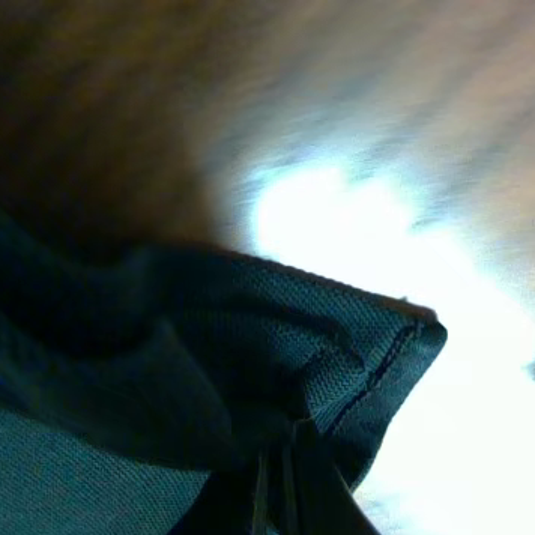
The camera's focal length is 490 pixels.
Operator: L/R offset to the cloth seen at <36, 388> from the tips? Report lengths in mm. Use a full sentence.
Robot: For the fingers to line up with the cloth seen at <36, 388>, the hand should shift 37 millimeters left.
